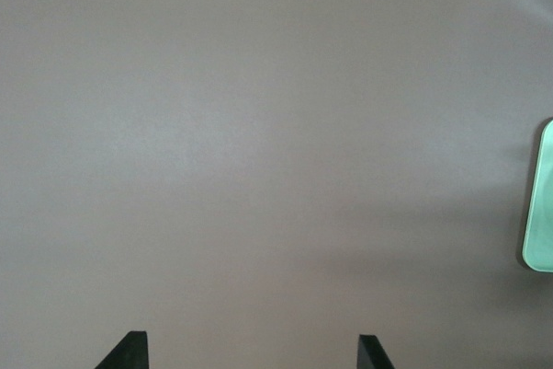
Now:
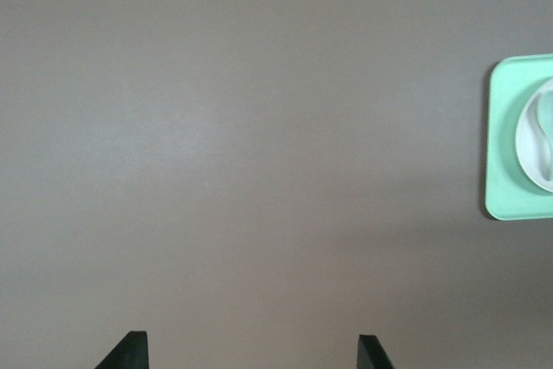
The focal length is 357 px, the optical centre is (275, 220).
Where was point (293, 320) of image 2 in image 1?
[317, 341]
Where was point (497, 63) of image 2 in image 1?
[552, 118]
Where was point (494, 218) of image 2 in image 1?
[529, 267]
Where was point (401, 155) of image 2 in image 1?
[446, 195]
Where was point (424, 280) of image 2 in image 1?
[452, 319]
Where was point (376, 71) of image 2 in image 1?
[433, 110]
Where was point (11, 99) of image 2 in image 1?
[76, 89]
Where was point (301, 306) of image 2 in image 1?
[327, 329]
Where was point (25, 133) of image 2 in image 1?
[84, 123]
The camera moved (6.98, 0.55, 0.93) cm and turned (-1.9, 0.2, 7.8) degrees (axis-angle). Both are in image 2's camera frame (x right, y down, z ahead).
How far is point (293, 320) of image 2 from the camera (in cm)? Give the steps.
Same point in image 1: (317, 341)
Lens distortion: small
With the camera's turn undone = (317, 341) rotated by (1.9, -0.2, -7.8) degrees = (330, 321)
Parallax in x = 330 - 293 = 37 px
Pixels from centre = 330 - 275 = 55 px
Depth = (focal length × move right - pixels from centre × move ahead) / parallax = (357 × 6.98 - 55 × 0.93) / 37 = (2491.86 - 51.15) / 37 = 2440.71 / 37 = 66.0 cm
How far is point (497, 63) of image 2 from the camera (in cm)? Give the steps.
Same point in image 1: (552, 118)
Lens distortion: small
With the camera's turn undone = (552, 118) rotated by (1.9, -0.2, -7.8) degrees = (536, 68)
Parallax in x = 536 - 497 = 39 px
Pixels from centre = 536 - 275 = 261 px
Depth = (focal length × move right - pixels from centre × move ahead) / parallax = (357 × 6.98 - 261 × 0.93) / 39 = (2491.86 - 242.73) / 39 = 2249.13 / 39 = 57.7 cm
